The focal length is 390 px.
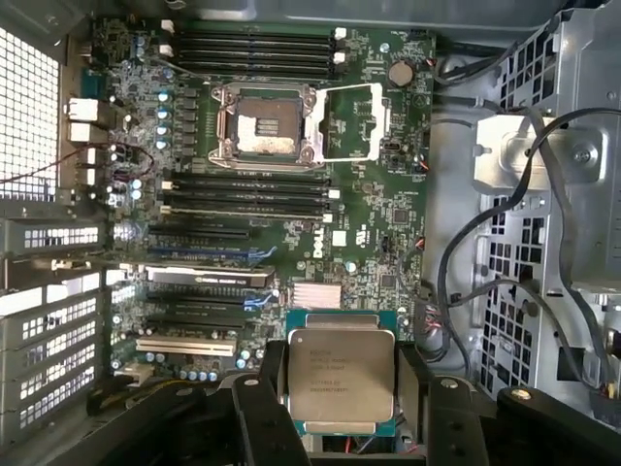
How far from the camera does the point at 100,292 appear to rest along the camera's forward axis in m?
0.34

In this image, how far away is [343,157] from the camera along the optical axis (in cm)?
34.0

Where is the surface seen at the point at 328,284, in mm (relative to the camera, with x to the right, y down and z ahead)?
(15, 42, 340)

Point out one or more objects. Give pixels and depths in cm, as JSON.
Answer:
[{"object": "board", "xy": [379, 194], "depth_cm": 34.2}, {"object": "cpu", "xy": [341, 374], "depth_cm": 15.5}]

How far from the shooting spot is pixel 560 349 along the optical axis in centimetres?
26.4

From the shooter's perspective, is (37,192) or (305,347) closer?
(305,347)

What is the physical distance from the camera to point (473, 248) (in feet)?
1.18

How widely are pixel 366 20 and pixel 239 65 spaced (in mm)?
116

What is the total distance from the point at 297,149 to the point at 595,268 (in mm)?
241

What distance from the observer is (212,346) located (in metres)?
0.33

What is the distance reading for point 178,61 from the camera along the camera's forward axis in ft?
1.09

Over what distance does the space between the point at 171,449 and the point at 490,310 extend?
12.41 inches

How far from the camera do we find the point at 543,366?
26.6 centimetres

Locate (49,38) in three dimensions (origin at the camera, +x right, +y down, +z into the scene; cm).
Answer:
(-19.5, -14.9, 28.3)

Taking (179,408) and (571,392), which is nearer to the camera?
(179,408)

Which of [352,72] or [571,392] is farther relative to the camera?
[352,72]

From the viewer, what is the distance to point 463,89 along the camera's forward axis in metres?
0.35

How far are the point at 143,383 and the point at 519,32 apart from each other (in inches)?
17.76
